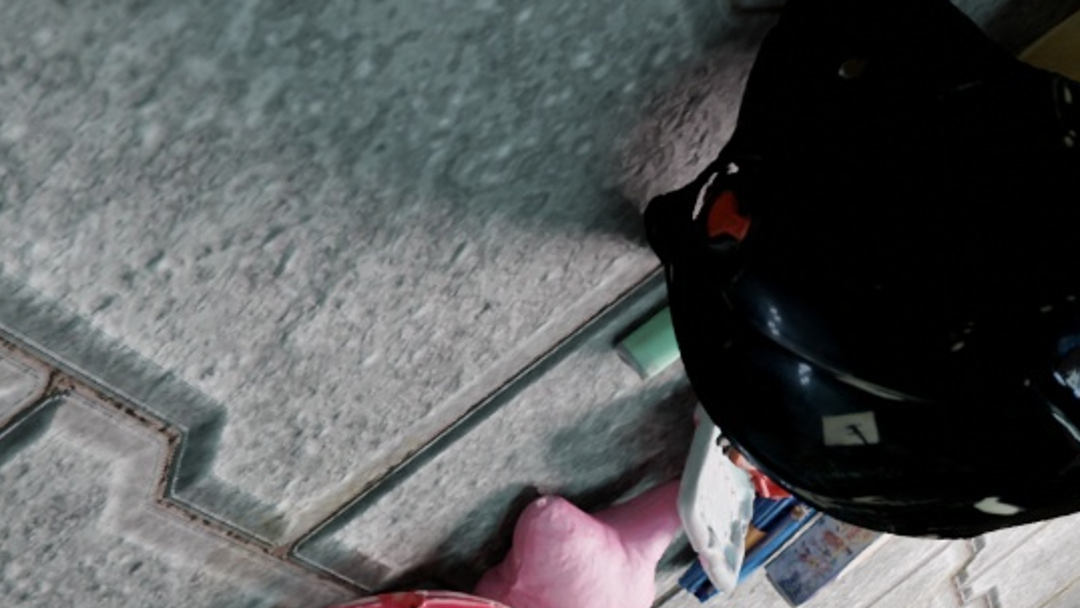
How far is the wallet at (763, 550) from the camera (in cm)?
137.7
